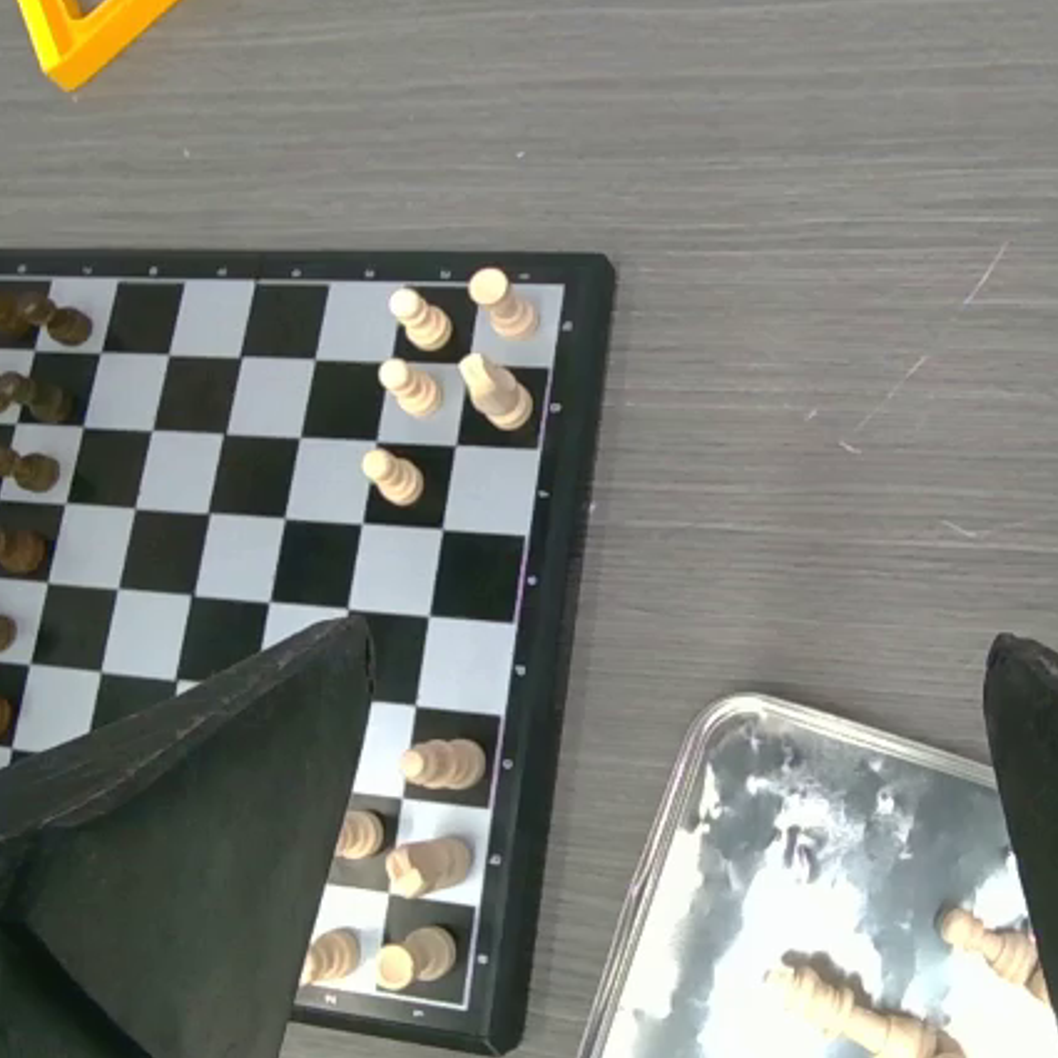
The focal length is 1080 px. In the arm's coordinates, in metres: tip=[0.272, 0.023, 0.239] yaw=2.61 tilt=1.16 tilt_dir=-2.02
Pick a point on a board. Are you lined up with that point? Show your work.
Board: pixel (220, 524)
Spot straight below the gripper: (804, 757)
Gap right in the image ≈ -0.216 m
Gap up in the image ≈ 0.087 m
Image right, in the arm's axes = (cos(yaw), sin(yaw)) = (cos(2.61), sin(2.61)) = (-0.862, 0.507)
Image up, in the arm's axes = (-sin(yaw), cos(yaw)) = (-0.507, -0.862)
Move = gap right · image right + gap up · image up = -0.216 · (-0.862, 0.507) + 0.087 · (-0.507, -0.862) = (0.142, -0.185) m
New position = tip + move = (0.272, 0.023) + (0.142, -0.185) = (0.414, -0.162) m
Distance to move = √(0.142² + (-0.185)²) = 0.233 m
Lined up (within 0.02 m)? 0.233 ≥ 0.02, so no
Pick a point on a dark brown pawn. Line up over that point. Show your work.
Dark brown pawn: pixel (28, 469)
Spot straight below the gripper: (804, 757)
Gap right in the image ≈ -0.294 m
Gap up in the image ≈ 0.110 m
Image right, in the arm's axes = (cos(yaw), sin(yaw)) = (cos(2.61), sin(2.61)) = (-0.862, 0.507)
Image up, in the arm's axes = (-sin(yaw), cos(yaw)) = (-0.507, -0.862)
Move = gap right · image right + gap up · image up = -0.294 · (-0.862, 0.507) + 0.110 · (-0.507, -0.862) = (0.198, -0.244) m
New position = tip + move = (0.272, 0.023) + (0.198, -0.244) = (0.470, -0.221) m
Distance to move = √(0.198² + (-0.244)²) = 0.314 m
Lined up to begin with (within 0.02 m)? 0.314 ≥ 0.02, so no
